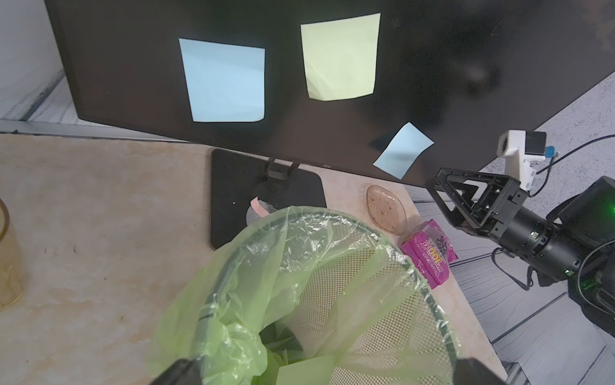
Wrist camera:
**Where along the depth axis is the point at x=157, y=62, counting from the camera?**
259 mm

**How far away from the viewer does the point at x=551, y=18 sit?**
282 mm

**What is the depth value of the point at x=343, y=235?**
255 mm

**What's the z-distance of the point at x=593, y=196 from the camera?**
286 mm

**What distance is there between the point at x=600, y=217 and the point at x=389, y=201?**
462 mm

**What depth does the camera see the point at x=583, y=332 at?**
600 mm

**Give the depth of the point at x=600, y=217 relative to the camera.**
285 mm

